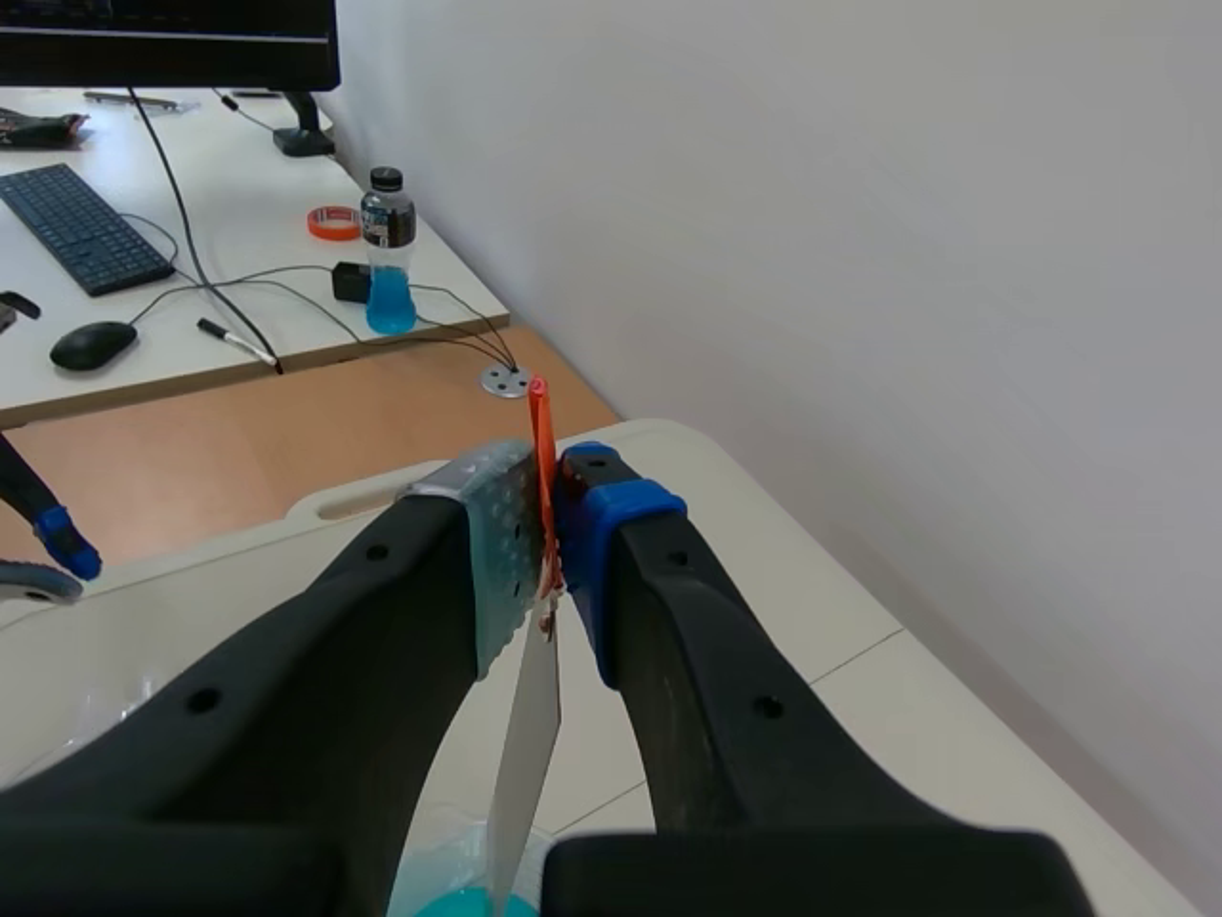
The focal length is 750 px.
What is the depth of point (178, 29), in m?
1.095
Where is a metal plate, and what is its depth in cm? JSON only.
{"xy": [506, 383], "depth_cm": 101.1}
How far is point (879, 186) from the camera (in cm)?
61.4
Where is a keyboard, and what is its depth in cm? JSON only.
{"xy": [90, 239], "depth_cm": 106.0}
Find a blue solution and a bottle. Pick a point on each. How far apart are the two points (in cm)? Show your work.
Blue solution: pixel (388, 310), depth ≈ 102.8 cm
Bottle: pixel (388, 211), depth ≈ 92.7 cm
Offset in the image plane ≈ 10.9 cm
Depth offset = 102.8 - 92.7 = 10.1 cm
Distance = √(offset in the image plane² + depth offset²) = √(10.9² + 10.1²) = 14.9 cm
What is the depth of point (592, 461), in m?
0.119
